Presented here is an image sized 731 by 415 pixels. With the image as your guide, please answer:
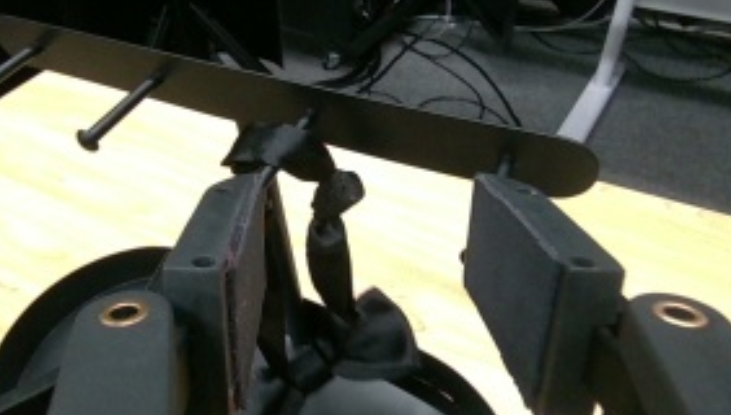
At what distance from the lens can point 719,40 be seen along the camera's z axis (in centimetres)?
178.9

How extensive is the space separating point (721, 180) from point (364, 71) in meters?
0.973

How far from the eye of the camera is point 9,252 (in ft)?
1.316

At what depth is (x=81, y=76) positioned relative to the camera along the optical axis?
22.9 centimetres

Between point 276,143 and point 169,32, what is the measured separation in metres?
1.469

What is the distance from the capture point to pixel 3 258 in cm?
39.9

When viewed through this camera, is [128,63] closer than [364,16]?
Yes

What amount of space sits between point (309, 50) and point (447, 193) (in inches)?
54.80

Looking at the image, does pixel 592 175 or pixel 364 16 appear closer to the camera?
pixel 592 175

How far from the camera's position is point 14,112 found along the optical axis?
1.769ft

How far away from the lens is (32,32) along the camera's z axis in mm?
222

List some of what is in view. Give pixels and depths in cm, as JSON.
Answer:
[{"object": "strip", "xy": [330, 265], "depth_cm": 20.6}, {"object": "crossbar", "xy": [382, 128], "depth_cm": 18.4}]

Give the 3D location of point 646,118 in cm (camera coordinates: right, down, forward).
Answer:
(73.3, -23.5, 153.2)

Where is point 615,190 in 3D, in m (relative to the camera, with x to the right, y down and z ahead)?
(0.179, -0.012, 0.420)

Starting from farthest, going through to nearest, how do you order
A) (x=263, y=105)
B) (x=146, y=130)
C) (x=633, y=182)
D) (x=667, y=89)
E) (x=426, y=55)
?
1. (x=426, y=55)
2. (x=667, y=89)
3. (x=633, y=182)
4. (x=146, y=130)
5. (x=263, y=105)

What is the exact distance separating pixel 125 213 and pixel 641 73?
64.27 inches

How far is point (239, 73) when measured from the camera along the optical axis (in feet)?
0.626

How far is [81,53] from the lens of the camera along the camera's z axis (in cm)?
21.8
